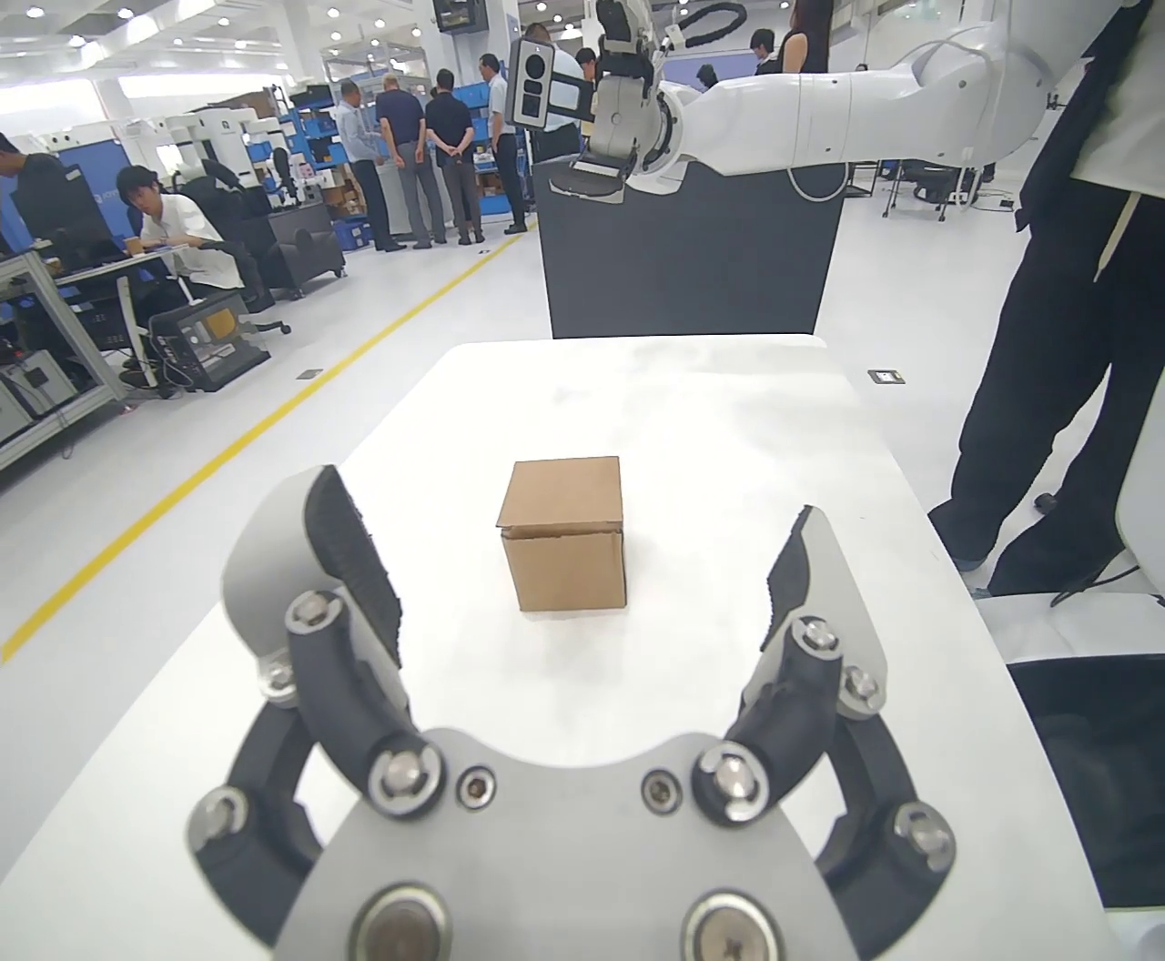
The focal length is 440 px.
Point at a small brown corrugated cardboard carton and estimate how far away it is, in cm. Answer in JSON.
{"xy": [560, 521], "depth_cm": 27.6}
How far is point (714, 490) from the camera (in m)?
0.407
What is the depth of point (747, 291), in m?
1.130
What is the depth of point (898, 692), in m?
0.247
